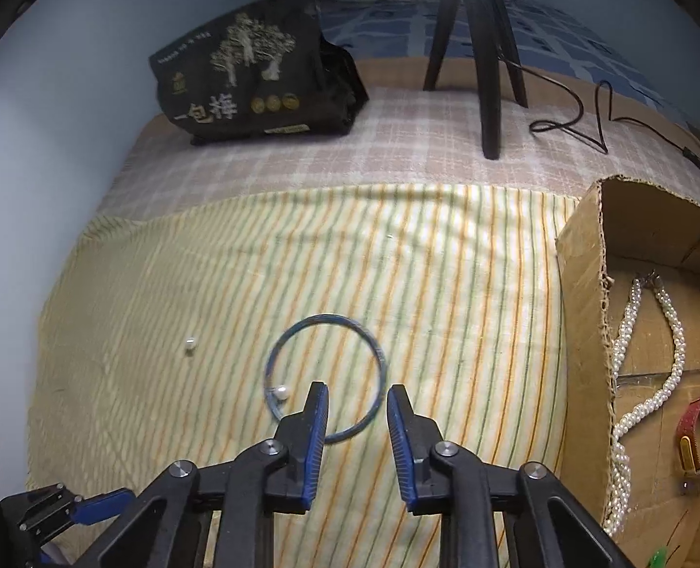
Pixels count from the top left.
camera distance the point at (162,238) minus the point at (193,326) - 2.1 in
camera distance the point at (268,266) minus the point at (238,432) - 1.8 in
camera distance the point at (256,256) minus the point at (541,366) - 3.0 in
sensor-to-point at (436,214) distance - 7.3 in
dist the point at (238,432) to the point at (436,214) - 7.2 in
